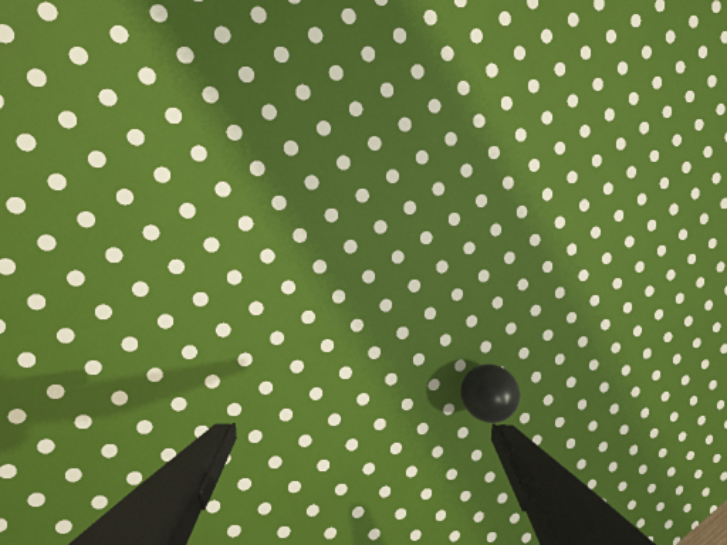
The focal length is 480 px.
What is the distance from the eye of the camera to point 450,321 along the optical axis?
0.768 ft

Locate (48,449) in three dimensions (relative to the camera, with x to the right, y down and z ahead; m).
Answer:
(-0.126, 0.071, 0.192)

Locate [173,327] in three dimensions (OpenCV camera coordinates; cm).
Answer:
(-7.9, 2.3, 19.8)

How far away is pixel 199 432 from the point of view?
20.8 cm

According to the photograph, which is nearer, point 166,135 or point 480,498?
point 166,135

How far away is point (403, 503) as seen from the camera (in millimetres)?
243

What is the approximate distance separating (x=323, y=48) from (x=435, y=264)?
0.106m

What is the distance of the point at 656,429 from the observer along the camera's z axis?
285mm

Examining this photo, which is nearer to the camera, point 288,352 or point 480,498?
point 288,352

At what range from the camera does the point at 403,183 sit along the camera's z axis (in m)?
0.216

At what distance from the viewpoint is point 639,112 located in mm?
245

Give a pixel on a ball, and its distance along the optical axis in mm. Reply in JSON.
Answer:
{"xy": [490, 393], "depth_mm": 218}

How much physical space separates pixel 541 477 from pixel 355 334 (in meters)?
0.119

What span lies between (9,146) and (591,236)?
10.22 inches

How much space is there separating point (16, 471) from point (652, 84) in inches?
13.40

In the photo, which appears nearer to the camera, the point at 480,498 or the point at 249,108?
the point at 249,108

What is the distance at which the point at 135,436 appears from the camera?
7.90 inches

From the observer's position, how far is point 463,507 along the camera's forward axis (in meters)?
0.254
